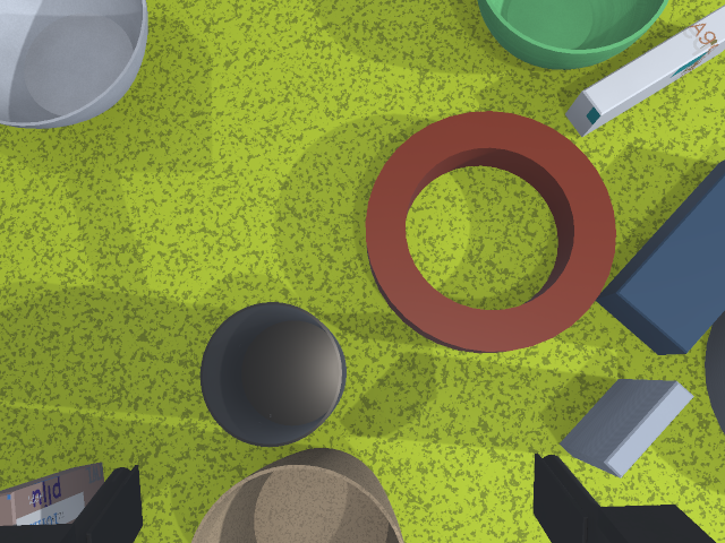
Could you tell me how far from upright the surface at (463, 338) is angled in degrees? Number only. 90
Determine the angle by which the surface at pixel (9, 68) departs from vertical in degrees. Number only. 35
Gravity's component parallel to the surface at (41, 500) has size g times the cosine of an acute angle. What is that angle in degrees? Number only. 0
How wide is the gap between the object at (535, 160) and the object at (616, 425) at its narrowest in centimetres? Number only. 3.6
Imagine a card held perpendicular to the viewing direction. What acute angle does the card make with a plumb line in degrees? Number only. 80
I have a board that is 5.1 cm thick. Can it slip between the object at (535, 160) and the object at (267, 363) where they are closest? No
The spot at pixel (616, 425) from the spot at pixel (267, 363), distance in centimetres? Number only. 15.2
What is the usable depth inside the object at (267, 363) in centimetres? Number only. 5.6
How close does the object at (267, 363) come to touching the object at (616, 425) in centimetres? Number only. 10.1
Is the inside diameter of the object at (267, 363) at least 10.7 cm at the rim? No
